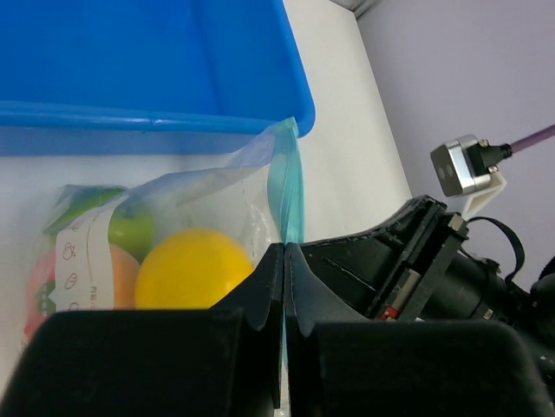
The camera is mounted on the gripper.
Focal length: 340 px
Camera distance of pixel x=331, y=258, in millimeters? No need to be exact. 239 millimeters
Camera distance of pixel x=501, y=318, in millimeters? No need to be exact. 224 millimeters
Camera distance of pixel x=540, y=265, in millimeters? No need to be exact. 589 millimeters
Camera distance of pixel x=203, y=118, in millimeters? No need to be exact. 287 millimeters
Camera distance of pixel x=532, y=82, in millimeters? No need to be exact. 580 millimeters
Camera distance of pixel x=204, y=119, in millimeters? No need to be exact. 288 millimeters
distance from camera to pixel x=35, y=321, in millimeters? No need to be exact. 268 millimeters
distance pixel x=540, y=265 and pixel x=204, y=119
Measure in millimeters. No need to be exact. 627 millimeters
